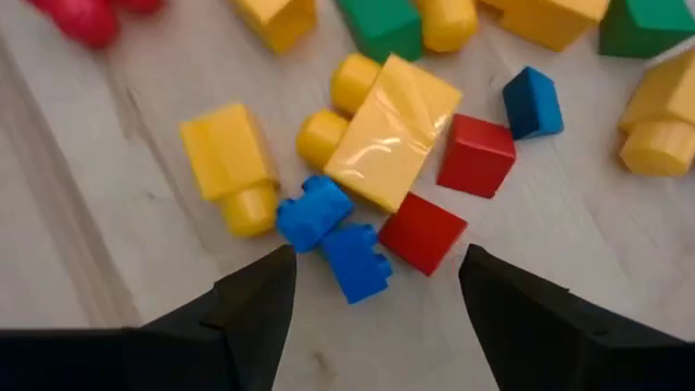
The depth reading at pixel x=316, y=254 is 19.2 centimetres.
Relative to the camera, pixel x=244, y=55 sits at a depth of 20.2 centimetres.
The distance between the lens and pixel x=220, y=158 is 16.5 centimetres.
